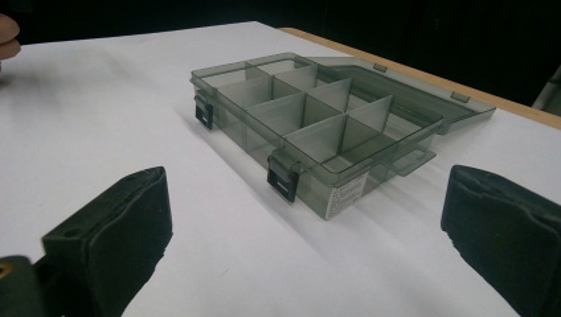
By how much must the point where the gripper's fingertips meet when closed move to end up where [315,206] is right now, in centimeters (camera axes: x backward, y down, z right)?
(-7.9, 2.6, 1.5)

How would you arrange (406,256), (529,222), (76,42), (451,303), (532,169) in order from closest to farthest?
(529,222), (451,303), (406,256), (532,169), (76,42)

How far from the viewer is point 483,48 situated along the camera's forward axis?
141.2cm

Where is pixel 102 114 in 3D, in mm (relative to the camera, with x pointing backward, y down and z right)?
(-289, -45, -179)

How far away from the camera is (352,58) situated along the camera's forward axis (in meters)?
0.422

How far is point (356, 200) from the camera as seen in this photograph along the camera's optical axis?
202 mm

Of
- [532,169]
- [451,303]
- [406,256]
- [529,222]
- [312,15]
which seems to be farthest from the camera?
[312,15]

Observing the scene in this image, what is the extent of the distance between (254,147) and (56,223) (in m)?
0.140

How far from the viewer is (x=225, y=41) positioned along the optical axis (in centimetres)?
51.7

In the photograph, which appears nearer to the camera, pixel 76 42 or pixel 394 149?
pixel 394 149

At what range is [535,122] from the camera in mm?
321

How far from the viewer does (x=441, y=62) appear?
149.8 cm

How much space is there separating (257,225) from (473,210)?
0.133 meters

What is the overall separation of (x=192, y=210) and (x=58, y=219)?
0.268 ft

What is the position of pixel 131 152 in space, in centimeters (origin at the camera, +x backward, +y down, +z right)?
(-24.0, -0.5, -12.4)

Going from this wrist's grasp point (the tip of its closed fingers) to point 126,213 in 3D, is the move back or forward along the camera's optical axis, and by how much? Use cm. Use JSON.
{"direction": "back", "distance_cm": 4.8}

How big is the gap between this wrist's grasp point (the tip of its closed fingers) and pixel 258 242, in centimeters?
8.0

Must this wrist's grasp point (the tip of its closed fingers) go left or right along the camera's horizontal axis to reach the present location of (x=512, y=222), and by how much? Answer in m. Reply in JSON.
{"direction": "right", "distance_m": 0.043}

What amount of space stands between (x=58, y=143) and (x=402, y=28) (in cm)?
146.8

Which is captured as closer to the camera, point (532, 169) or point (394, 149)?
point (394, 149)

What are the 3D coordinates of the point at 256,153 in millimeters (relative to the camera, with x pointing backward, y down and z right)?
(-233, -4, -19)

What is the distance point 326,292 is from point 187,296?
0.072 meters

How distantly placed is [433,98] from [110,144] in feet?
1.147

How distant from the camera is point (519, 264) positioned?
6.3 cm

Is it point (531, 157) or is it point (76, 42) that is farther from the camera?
point (76, 42)

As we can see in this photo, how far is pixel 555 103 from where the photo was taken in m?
1.228

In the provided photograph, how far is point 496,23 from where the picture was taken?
133.1cm
